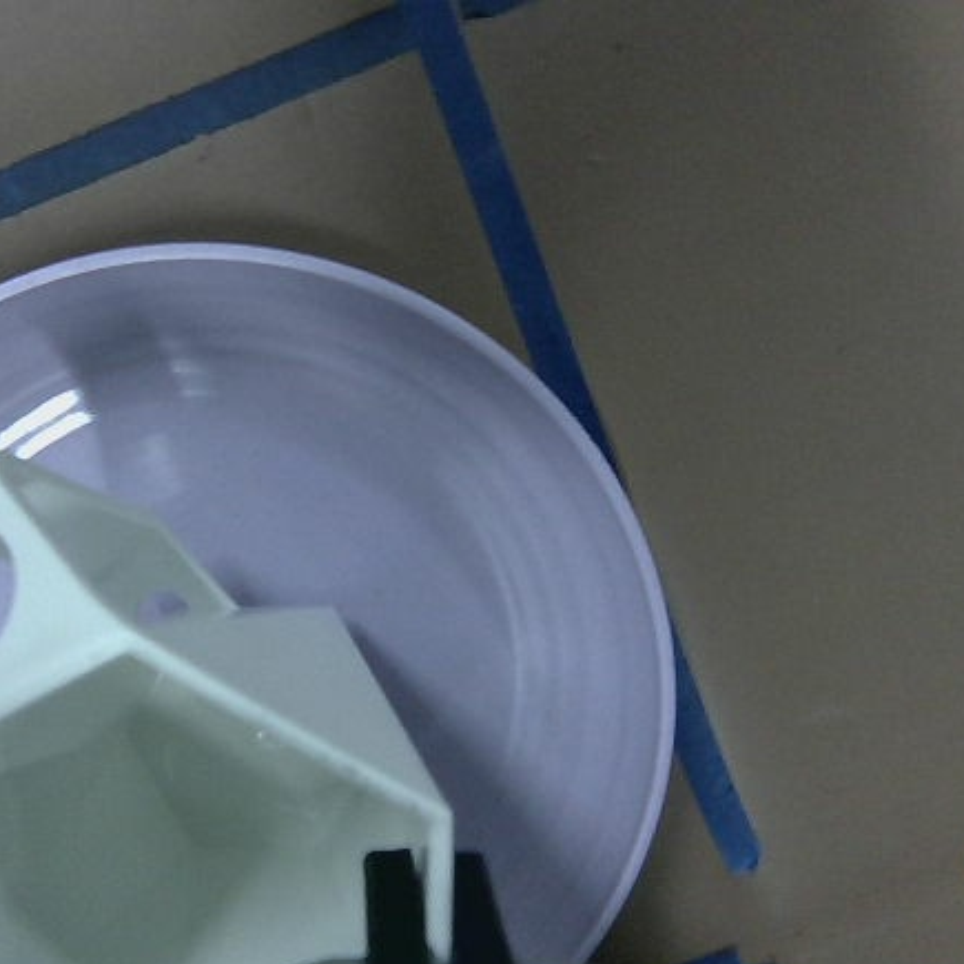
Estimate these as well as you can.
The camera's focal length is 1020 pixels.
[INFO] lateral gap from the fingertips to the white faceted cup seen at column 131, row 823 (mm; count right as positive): -59
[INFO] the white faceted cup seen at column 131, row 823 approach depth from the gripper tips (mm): 54
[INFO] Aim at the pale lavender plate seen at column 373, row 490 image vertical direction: up
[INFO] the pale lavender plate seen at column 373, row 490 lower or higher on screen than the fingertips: higher
